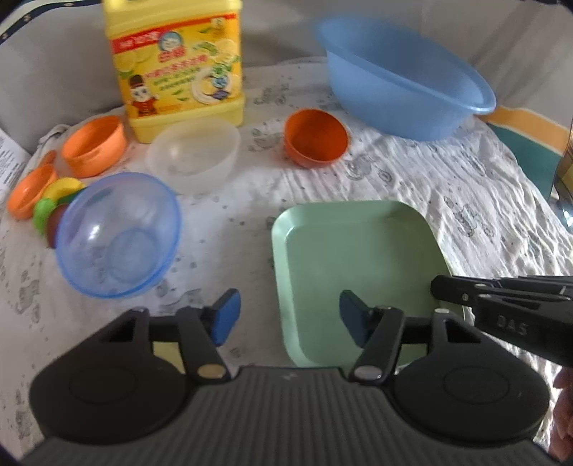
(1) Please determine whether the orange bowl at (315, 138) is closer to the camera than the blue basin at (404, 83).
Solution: No
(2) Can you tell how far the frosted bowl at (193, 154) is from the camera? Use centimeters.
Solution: 27.3 centimeters
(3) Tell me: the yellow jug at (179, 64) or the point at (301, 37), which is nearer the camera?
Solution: The yellow jug at (179, 64)
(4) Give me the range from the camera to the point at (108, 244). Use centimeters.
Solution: 20.2 centimeters
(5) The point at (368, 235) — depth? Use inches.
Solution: 8.2 inches
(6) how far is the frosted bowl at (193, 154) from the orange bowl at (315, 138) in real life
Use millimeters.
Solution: 135 millimeters
